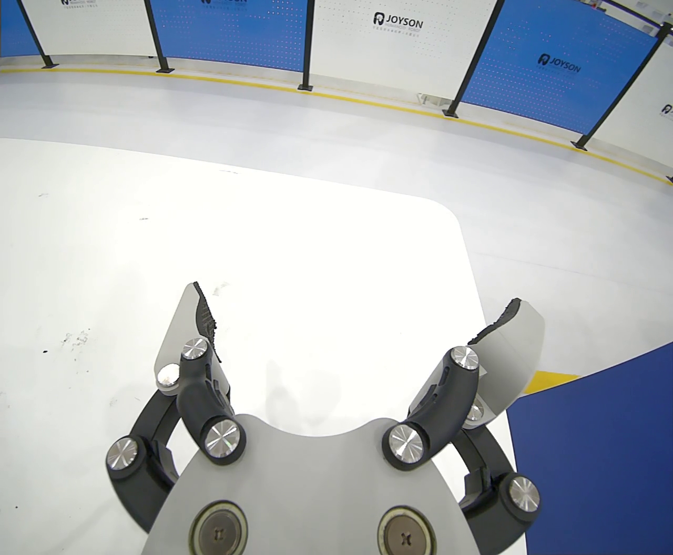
Prompt: Distance of the pale grey plate at (315, 489) from the lens (inches)?
Response: 2.0 inches

Prompt: What's the distance from my viewpoint to the point at (415, 257) (inches)?
Response: 13.0 inches

Prompt: What distance separates the point at (339, 242) from the pale grey plate at (315, 489) (inches)?
Response: 11.7 inches

Prompt: Need depth of the point at (355, 125) from the camera. Report lengths in inches.
Response: 75.5 inches

Prompt: What depth does the camera see the point at (94, 90) at (inches)?
Response: 74.1 inches

Prompt: Estimate the real-world distance between the point at (415, 257) and the point at (329, 76). Report lengths in inches.
Response: 96.1 inches

